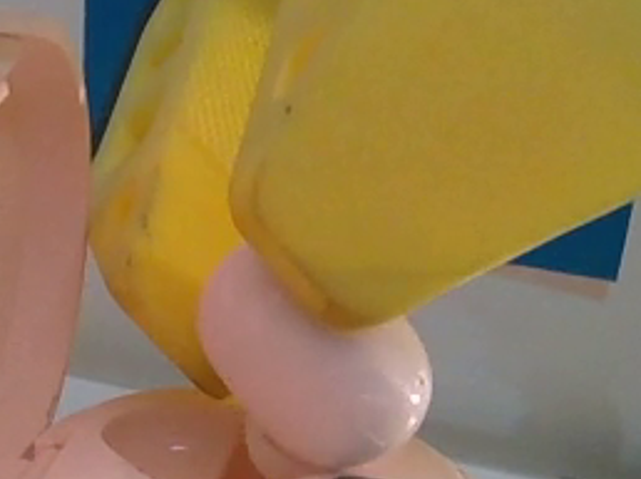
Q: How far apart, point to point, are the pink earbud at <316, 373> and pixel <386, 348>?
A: 0.5 cm
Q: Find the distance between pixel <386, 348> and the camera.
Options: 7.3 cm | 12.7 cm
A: 7.3 cm
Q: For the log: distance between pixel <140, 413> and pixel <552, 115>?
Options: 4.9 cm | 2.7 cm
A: 4.9 cm
